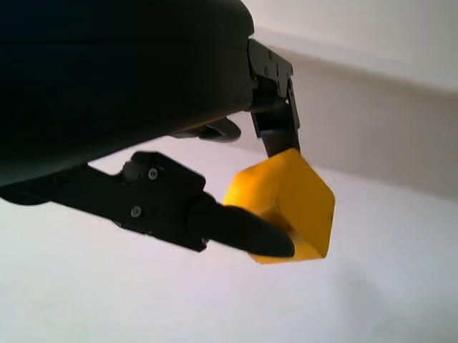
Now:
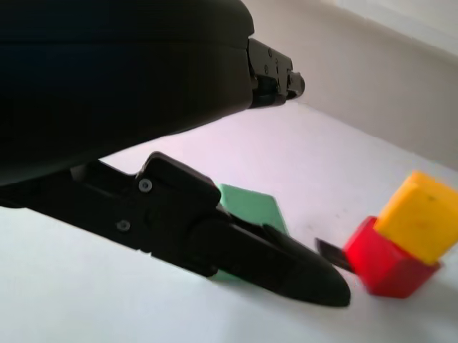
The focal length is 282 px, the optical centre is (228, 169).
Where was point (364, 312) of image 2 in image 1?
out of view
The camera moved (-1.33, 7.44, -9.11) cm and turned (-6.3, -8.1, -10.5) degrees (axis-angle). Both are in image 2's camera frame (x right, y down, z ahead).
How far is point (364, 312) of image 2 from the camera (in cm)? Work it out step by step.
Same point in image 1: out of view, so can't triangulate
Depth ≈ 21.6 cm
